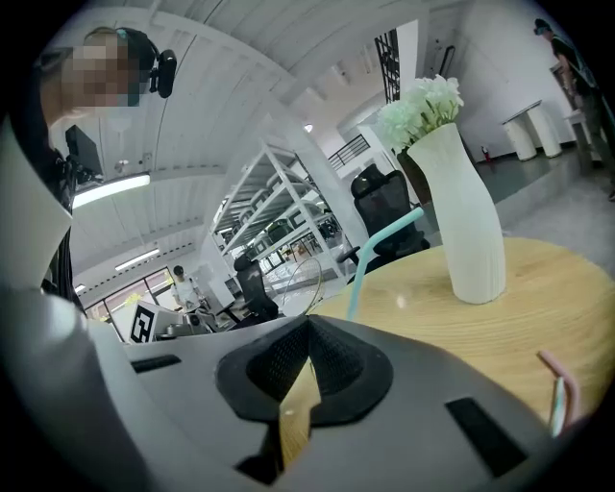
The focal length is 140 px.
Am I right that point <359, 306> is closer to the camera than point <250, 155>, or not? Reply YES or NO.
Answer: YES.
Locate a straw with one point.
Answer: <364, 255>
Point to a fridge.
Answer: Not in view.
